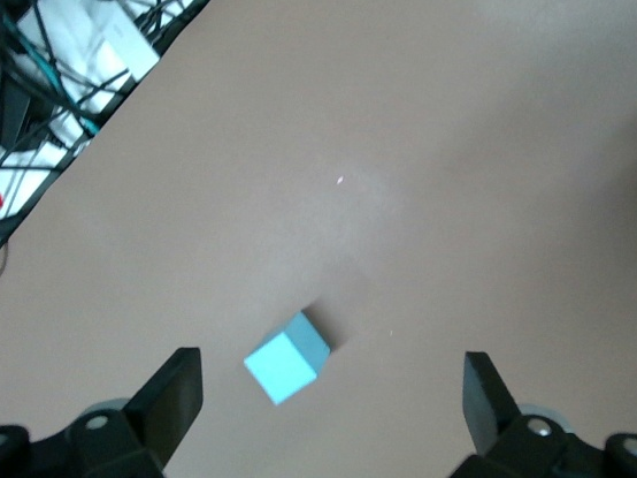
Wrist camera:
Hey, how wide's the blue block? Round it. Don't use digits.
eight centimetres
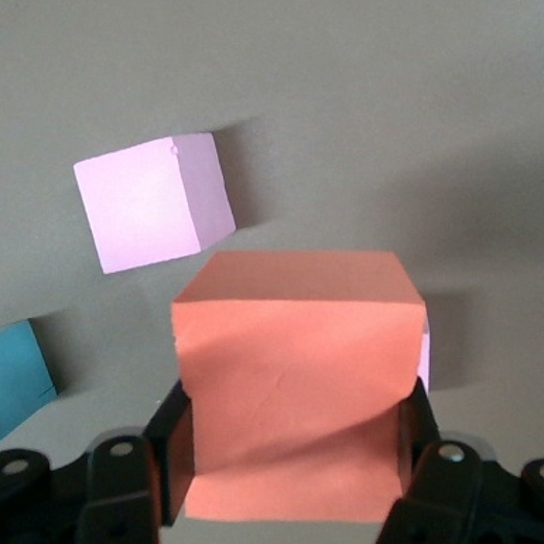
Hey, how wide's the lilac block at (156,204)? Round it. Don't use digits.
eight centimetres
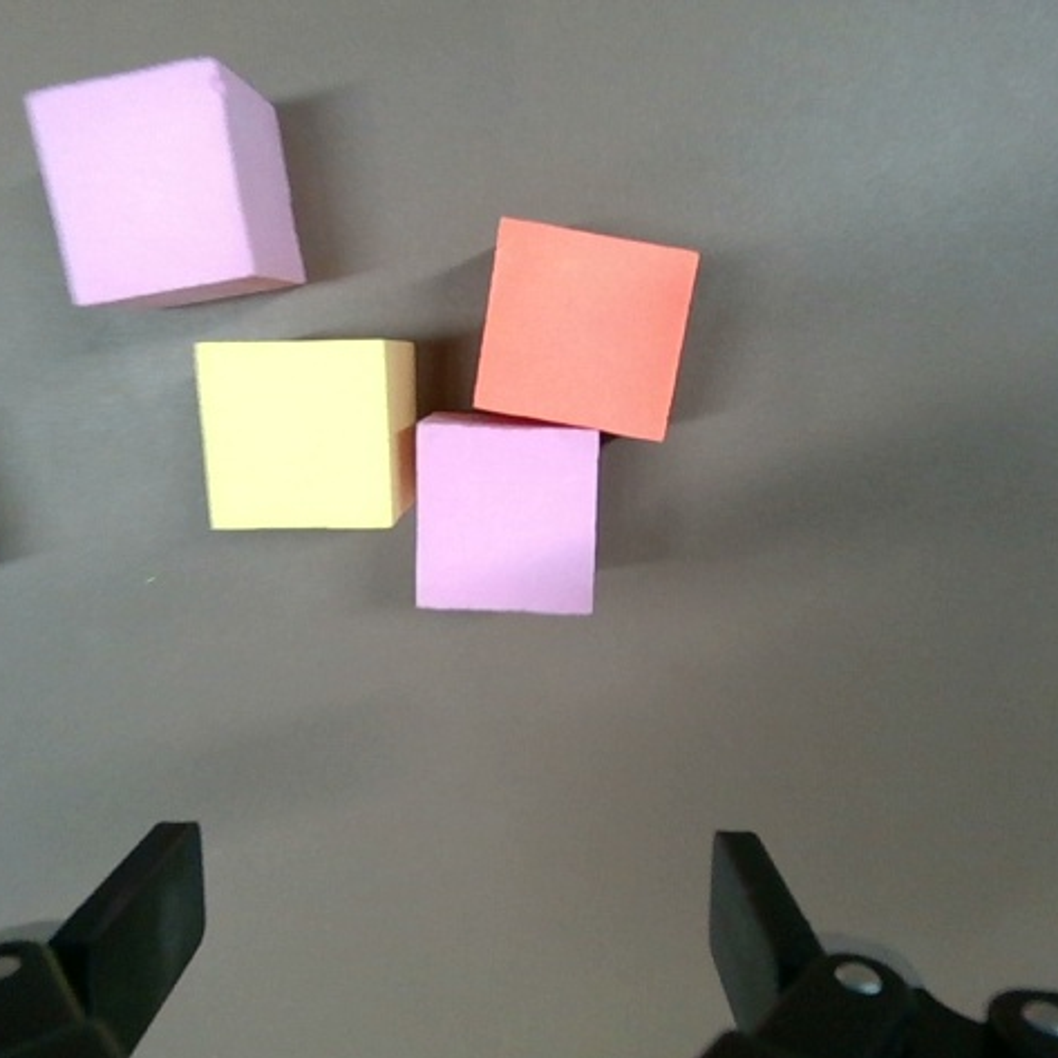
Hey, how wide's the orange block at (587,312)? Round it. Don't use digits.
six centimetres
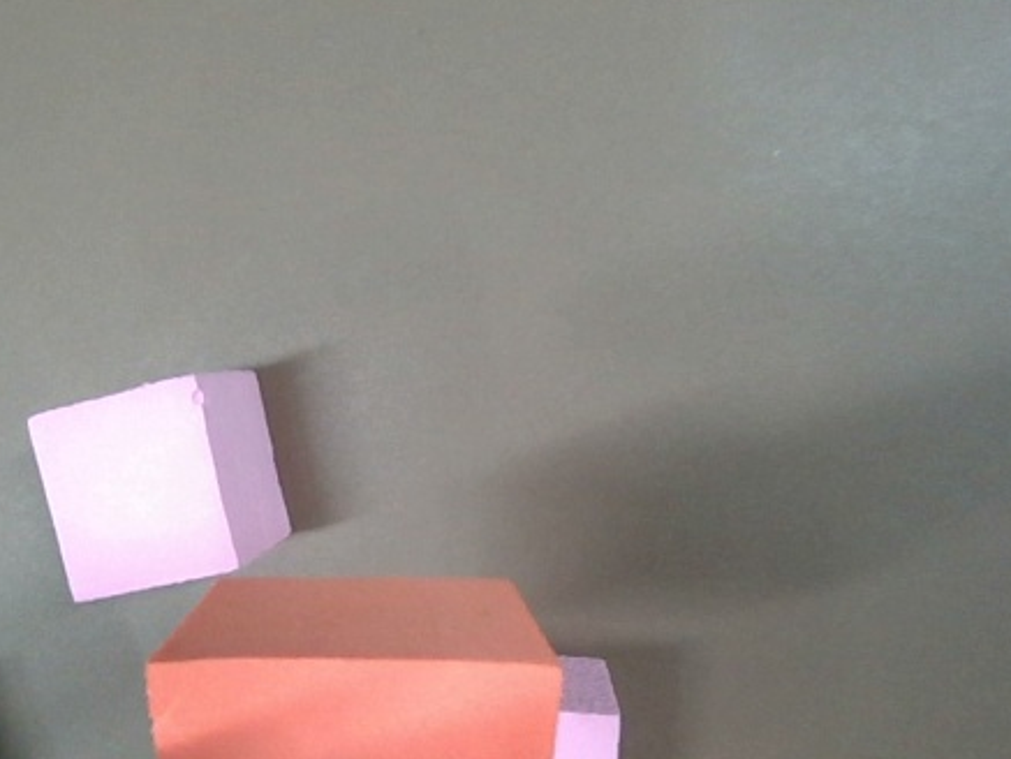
Hey, how wide's the pink block at (158,473)? Round it. Don't use digits.
eight centimetres
